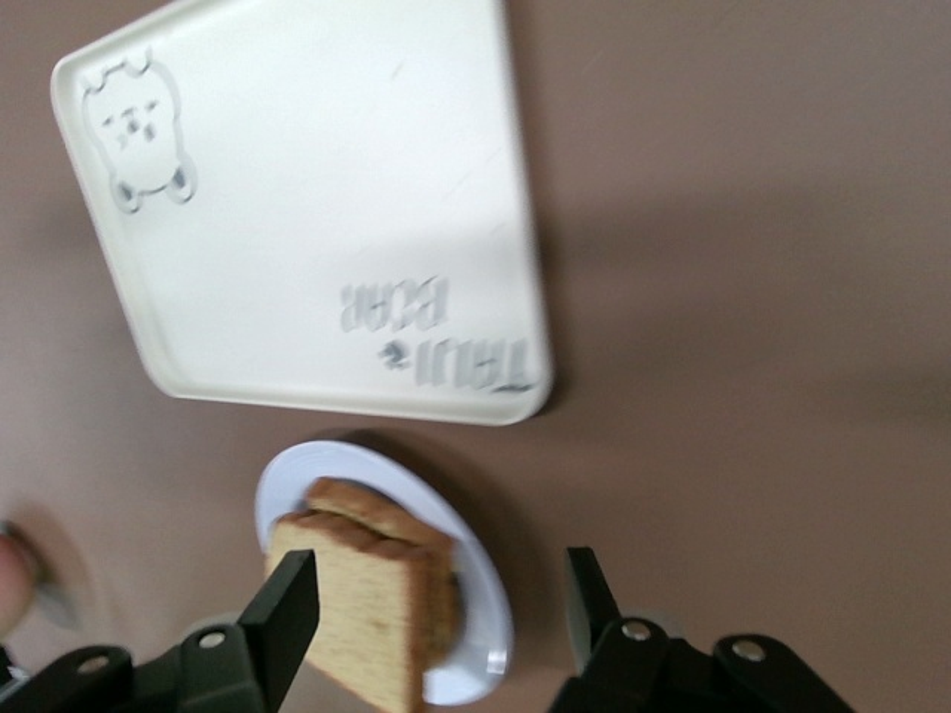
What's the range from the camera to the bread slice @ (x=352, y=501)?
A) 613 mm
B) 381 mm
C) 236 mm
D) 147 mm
B)
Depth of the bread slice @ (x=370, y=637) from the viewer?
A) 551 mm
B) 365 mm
B)
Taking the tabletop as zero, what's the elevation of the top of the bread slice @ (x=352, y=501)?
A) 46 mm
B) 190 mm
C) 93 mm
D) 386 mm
A)
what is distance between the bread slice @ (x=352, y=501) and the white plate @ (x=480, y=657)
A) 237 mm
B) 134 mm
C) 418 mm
B)
